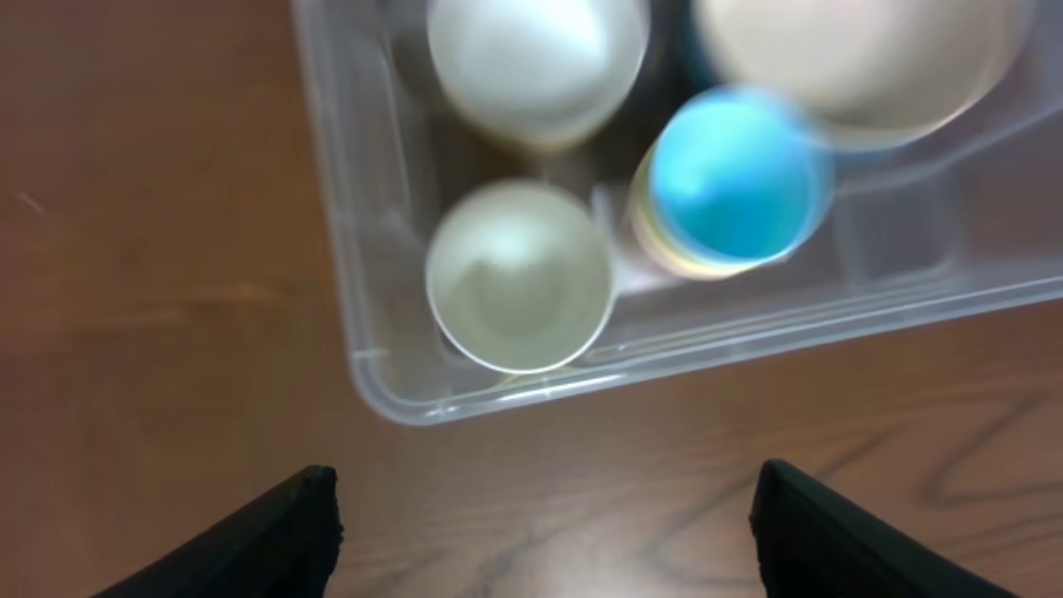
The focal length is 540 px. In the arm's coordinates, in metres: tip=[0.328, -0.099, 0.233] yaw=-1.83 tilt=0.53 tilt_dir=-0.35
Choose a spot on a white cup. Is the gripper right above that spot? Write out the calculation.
White cup: pixel (519, 271)
Where the gripper would land: (509, 382)
Gap right in the image: about 0.000 m
Gap up in the image: about 0.054 m
Image right, in the arm's axes = (cos(yaw), sin(yaw)) = (cos(-1.83), sin(-1.83)) = (-0.256, -0.967)
Image up, in the arm's axes = (-sin(yaw), cos(yaw)) = (0.967, -0.256)
Move = gap right * image right + gap up * image up = 0.000 * (-0.256, -0.967) + 0.054 * (0.967, -0.256) = (0.052, -0.014) m
Target = tip + move = (0.328, -0.099) + (0.052, -0.014) = (0.380, -0.113) m
Length of the move = sqrt(0.052^2 + (-0.014)^2) = 0.054 m
Lined up (within 0.02 m)? 0.054 >= 0.02, so no
